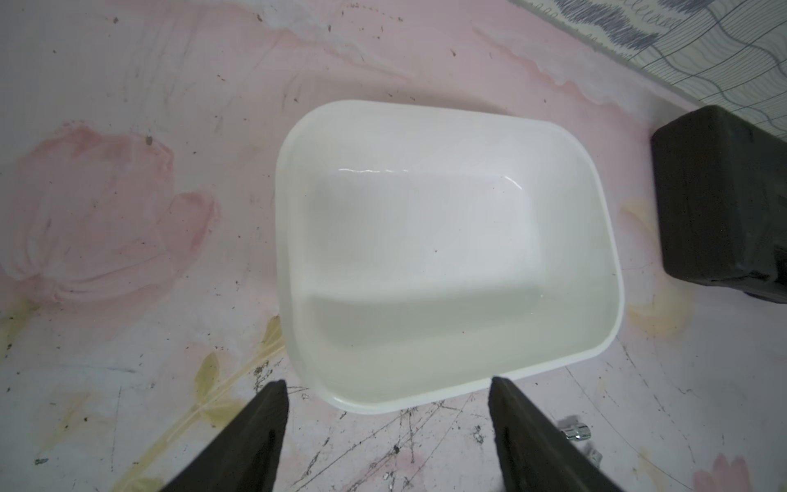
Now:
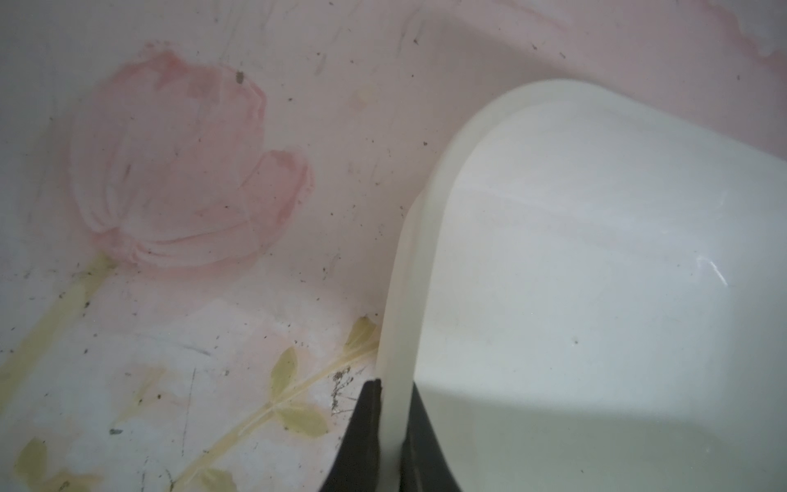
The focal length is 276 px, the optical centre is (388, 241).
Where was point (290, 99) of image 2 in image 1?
[195, 152]
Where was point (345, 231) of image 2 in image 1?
[252, 249]
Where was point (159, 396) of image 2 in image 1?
[85, 419]
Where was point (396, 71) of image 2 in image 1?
[283, 122]
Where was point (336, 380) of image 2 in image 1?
[257, 375]
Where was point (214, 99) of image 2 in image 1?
[127, 159]
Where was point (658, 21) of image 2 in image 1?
[480, 69]
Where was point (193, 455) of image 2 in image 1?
[123, 468]
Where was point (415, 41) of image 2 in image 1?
[295, 99]
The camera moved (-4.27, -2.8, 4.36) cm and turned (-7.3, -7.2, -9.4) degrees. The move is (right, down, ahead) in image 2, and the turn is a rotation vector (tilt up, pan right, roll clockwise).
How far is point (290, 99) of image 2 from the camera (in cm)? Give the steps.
In image 1: (195, 152)
Lens distortion: small, but non-square pixels can throw off triangulation
Depth by eye ≈ 15.3 cm
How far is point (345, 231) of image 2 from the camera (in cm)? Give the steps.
In image 1: (252, 249)
Lens distortion: small
Corrected for the turn = (252, 249) rotated by (7.3, 7.2, 9.4) degrees = (295, 196)
Shift in x = 295 - 345 = -50 px
Pixels from centre = 295 - 388 = -93 px
Depth = (focal length * move right - pixels from centre * move ahead) / shift = (276 * (-4.27) - (-93) * 4.36) / (-50) = (-1178.52 - (-405.48)) / (-50) = -773.04 / (-50) = 15.5 cm
